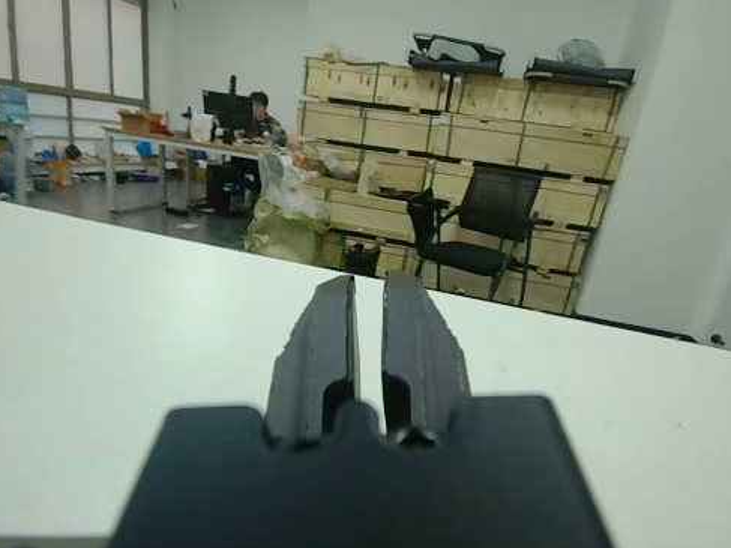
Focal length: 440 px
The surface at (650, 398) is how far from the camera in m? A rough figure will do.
0.4 meters
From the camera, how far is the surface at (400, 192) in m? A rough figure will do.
2.8 meters
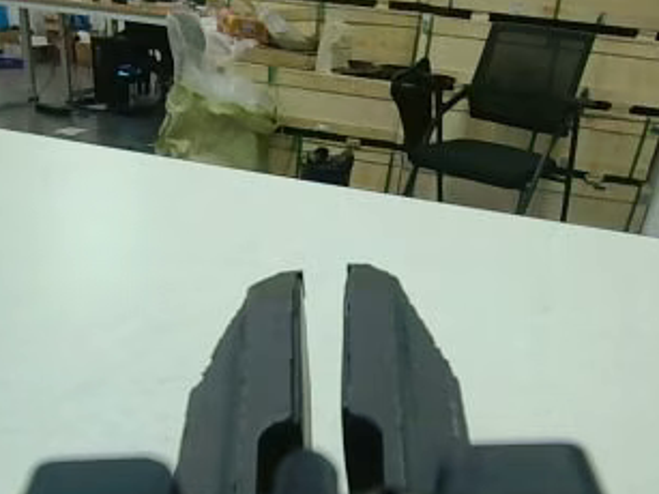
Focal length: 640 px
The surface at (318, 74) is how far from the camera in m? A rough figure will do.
2.7 meters
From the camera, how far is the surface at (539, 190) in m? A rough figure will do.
2.6 meters
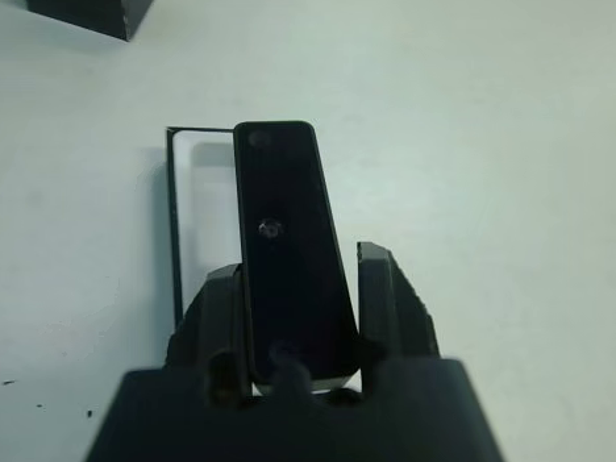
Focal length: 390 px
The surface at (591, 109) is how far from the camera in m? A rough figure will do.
0.3 meters
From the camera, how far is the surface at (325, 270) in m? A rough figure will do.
0.1 meters
